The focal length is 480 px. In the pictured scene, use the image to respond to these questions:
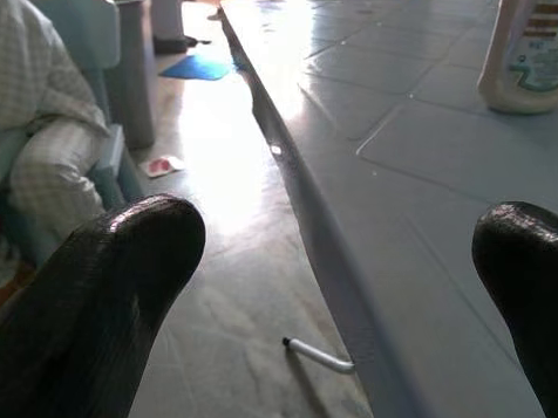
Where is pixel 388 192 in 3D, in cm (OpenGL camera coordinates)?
(5.3, 0.8, -23.1)

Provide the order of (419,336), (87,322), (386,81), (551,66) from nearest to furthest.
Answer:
(87,322) → (419,336) → (551,66) → (386,81)

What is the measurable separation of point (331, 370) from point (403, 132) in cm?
79.0

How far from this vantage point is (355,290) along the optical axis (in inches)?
7.05

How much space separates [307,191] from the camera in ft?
0.804

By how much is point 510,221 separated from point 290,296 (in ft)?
3.542

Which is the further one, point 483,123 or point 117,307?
point 483,123

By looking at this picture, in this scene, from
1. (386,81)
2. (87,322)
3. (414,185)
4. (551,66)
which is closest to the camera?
(87,322)

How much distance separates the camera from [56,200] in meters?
0.884

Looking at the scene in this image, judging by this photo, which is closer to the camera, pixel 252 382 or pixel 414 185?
pixel 414 185

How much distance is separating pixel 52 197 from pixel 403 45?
68.2 centimetres

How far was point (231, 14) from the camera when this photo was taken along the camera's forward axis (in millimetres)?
625

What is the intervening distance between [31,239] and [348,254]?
3.338 feet

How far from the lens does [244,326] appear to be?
107.8cm

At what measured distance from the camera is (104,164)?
109.7 cm

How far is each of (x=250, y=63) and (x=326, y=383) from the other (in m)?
0.727

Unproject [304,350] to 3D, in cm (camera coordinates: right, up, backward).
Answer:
(5.2, -29.3, -99.5)

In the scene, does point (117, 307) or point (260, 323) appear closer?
point (117, 307)

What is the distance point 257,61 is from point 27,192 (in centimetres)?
61.2

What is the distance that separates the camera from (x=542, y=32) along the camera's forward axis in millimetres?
284

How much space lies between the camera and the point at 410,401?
0.451ft

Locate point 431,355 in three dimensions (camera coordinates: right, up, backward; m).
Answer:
(0.047, -0.045, -0.146)

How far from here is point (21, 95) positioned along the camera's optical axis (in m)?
0.903
